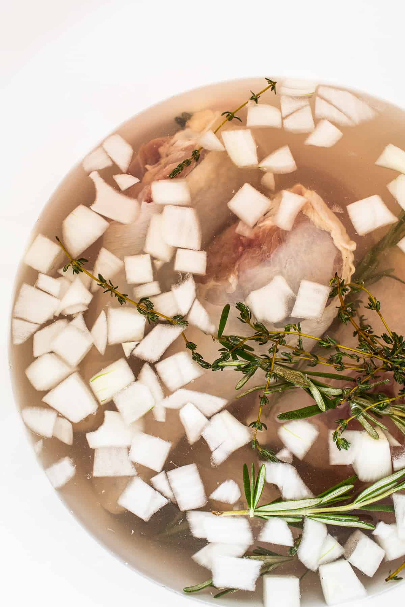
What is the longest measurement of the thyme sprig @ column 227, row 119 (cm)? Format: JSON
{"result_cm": 6.5}
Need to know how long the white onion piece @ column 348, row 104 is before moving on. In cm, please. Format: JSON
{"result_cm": 3.0}
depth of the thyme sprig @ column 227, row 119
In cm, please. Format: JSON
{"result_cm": 32.1}
